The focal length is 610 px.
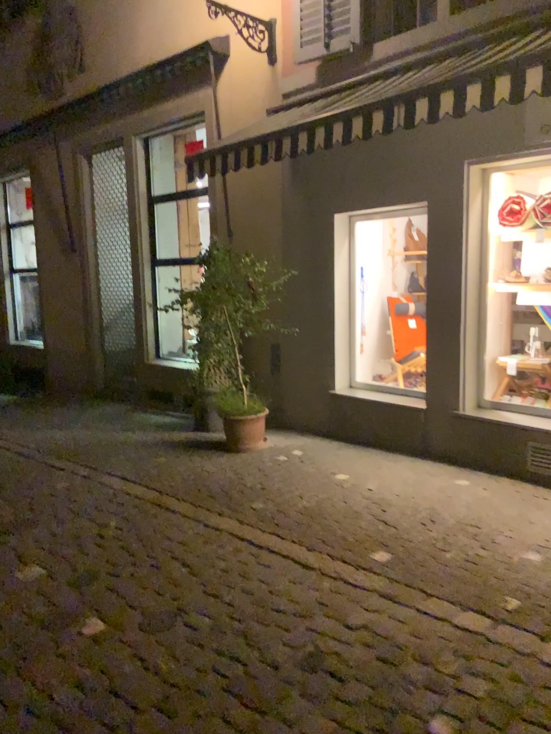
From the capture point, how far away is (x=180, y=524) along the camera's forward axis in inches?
168

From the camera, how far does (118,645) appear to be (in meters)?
2.81

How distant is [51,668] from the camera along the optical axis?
2639mm

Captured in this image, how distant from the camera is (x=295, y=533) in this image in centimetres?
400

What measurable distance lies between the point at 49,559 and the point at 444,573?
2362 mm

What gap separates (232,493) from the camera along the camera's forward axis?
4820 millimetres

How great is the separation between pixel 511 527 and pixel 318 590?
1381mm

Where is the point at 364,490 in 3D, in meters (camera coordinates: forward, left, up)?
(4.67, -0.69, -1.00)

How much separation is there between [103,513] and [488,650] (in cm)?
288

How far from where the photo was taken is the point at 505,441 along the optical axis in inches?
187

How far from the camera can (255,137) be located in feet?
15.7

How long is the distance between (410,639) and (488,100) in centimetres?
275

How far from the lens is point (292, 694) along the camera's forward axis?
2.41 meters

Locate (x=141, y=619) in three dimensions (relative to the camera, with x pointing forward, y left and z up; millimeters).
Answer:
(3041, 665, -1297)

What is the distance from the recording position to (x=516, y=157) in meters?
4.50

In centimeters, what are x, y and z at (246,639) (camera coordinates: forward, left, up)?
(283, 13, -130)

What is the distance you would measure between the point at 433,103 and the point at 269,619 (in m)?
2.98

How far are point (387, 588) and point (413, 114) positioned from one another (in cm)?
271
